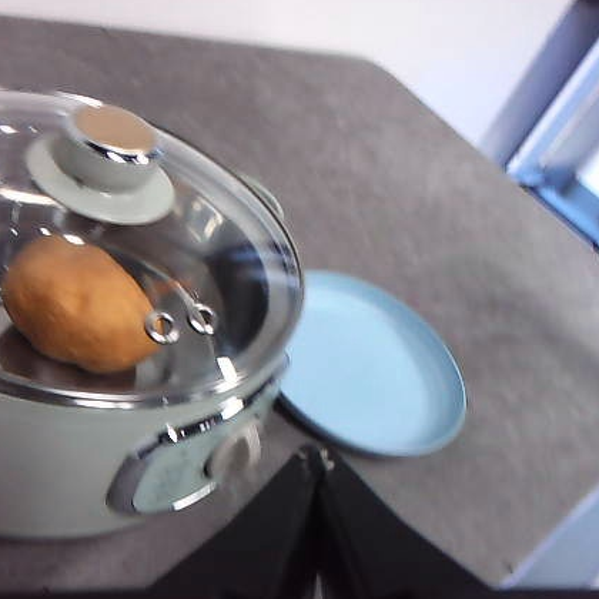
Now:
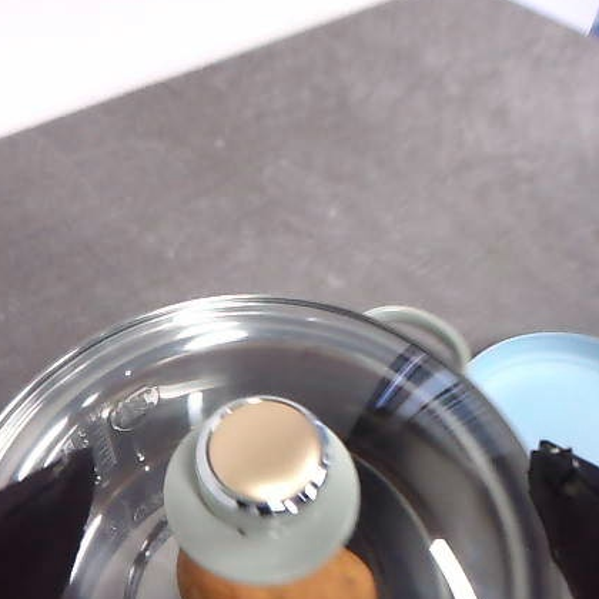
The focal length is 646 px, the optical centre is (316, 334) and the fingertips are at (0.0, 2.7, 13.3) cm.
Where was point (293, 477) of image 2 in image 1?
[126, 150]
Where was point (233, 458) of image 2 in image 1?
[91, 127]
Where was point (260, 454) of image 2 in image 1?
[112, 133]
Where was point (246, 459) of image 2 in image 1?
[100, 131]
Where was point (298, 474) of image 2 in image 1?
[134, 150]
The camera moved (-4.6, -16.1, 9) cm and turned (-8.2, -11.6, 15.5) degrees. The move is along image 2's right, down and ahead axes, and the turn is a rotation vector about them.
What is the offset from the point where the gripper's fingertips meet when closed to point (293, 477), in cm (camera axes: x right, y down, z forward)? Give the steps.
Match in image 1: (126, 150)
Lens distortion: small
With the camera's turn undone = (126, 150) rotated by (8.2, 11.6, -15.5) degrees = (201, 98)
Shift in y = 98 - 477 = -379 px
Pixels from centre = 98 - 334 = -236 px
Depth = (focal length × move down - pixels from centre × move ahead) / shift = (646 × (-16.1) - (-236) × 9) / (-379) = (-10400.6 - (-2124)) / (-379) = -8276.6 / (-379) = 21.8 cm
Right of the camera = (x - centre x) × depth / focal length = (293 - 316) × 21.8 / 646 = -0.8 cm
Down from the camera = (y - centre y) × depth / focal length = (477 - 334) × 21.8 / 646 = 4.8 cm
From the fingertips = (right, down, depth) - fingertips = (-0.8, 4.8, 21.8) - (0.0, 2.7, 13.3) = (-0.8, 2.1, 8.5) cm
Between the fingers? no
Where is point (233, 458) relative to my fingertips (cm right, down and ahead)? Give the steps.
Match in image 1: (91, 127)
Lens distortion: small
With the camera's turn undone = (91, 127) rotated by (8.2, 11.6, -15.5) degrees = (163, 87)
Shift in y = 87 - 458 = -371 px
Pixels from centre = 87 - 334 = -247 px
Depth = (focal length × move down - pixels from centre × move ahead) / shift = (646 × (-16.1) - (-247) × 9) / (-371) = (-10400.6 - (-2223)) / (-371) = -8177.6 / (-371) = 22.0 cm
Right of the camera = (x - centre x) × depth / focal length = (233 - 316) × 22.0 / 646 = -2.8 cm
Down from the camera = (y - centre y) × depth / focal length = (458 - 334) × 22.0 / 646 = 4.2 cm
From the fingertips = (right, down, depth) - fingertips = (-2.8, 4.2, 22.0) - (0.0, 2.7, 13.3) = (-2.8, 1.5, 8.7) cm
Between the fingers? no
